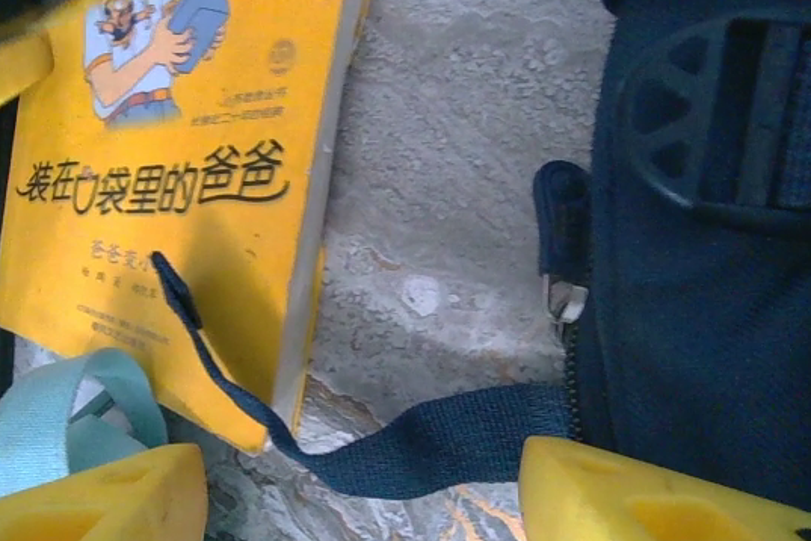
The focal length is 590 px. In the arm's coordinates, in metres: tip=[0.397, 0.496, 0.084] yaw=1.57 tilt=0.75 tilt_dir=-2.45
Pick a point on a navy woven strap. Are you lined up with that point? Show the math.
Navy woven strap: at (464, 438)
Spot straight below the gripper: (459, 426)
Gap right in the image ≈ 0.001 m
Gap up in the image ≈ -0.003 m
Image right, in the arm's axes = (cos(yaw), sin(yaw)) = (cos(1.57), sin(1.57)) = (0.001, 1.000)
Image up, in the arm's axes = (-sin(yaw), cos(yaw)) = (-1.000, 0.001)
Move = gap right × image right + gap up × image up = 0.001 × (0.001, 1.000) + (-0.003) × (-1.000, 0.001) = (0.003, 0.001) m
Goal = tip + move = (0.397, 0.496) + (0.003, 0.001) = (0.400, 0.497) m
Distance to move = √(0.003² + 0.001²) = 0.003 m
Lined up (within 0.02 m)? 0.003 < 0.02, so yes
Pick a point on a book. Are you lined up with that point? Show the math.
Book: at (175, 133)
Spot straight below the gripper: (459, 426)
Gap right in the image ≈ -0.086 m
Gap up in the image ≈ 0.080 m
Image right, in the arm's axes = (cos(yaw), sin(yaw)) = (cos(1.57), sin(1.57)) = (0.001, 1.000)
Image up, in the arm's axes = (-sin(yaw), cos(yaw)) = (-1.000, 0.001)
Move = gap right × image right + gap up × image up = -0.086 × (0.001, 1.000) + 0.080 × (-1.000, 0.001) = (-0.080, -0.086) m
Goal = tip + move = (0.397, 0.496) + (-0.080, -0.086) = (0.317, 0.410) m
Distance to move = √((-0.080)² + (-0.086)²) = 0.117 m
Lined up (within 0.02 m)? 0.117 ≥ 0.02, so no
